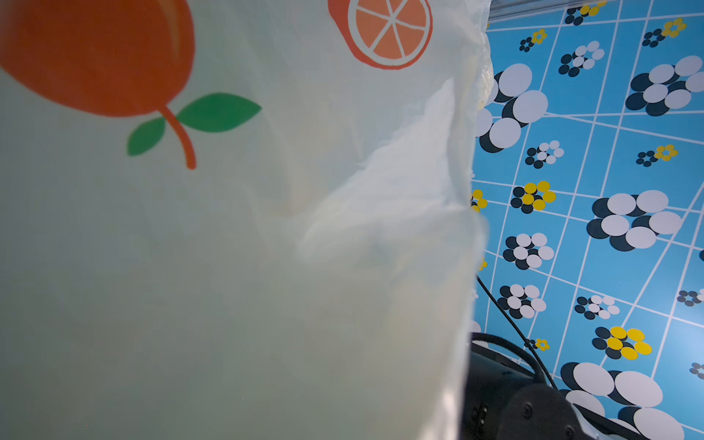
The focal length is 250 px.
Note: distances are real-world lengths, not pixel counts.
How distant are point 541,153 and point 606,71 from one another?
0.202 meters

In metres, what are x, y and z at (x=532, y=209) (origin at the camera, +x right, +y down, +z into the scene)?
(0.450, 0.010, 0.668)

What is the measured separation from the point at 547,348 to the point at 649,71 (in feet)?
2.208

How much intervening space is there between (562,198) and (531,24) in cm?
42.0

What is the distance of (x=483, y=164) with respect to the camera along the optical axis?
72.2 cm

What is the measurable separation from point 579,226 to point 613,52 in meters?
0.377

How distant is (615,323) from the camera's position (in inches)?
23.61

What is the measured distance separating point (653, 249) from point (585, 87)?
376 millimetres

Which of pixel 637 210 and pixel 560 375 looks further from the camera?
pixel 560 375

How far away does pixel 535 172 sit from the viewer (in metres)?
0.656

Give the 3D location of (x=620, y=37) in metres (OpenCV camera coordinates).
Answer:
(0.562, -0.346, 0.542)

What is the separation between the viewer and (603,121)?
1.878 feet

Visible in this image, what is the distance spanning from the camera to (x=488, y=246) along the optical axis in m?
0.746

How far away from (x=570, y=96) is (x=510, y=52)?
0.596ft

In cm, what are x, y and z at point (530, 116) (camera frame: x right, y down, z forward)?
(43.2, -22.0, 65.0)

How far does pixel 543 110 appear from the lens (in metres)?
0.634

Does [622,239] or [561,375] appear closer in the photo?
[622,239]

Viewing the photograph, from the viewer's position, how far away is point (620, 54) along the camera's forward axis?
21.46 inches

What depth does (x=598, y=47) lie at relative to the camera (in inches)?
22.16

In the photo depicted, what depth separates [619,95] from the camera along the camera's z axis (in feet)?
1.817
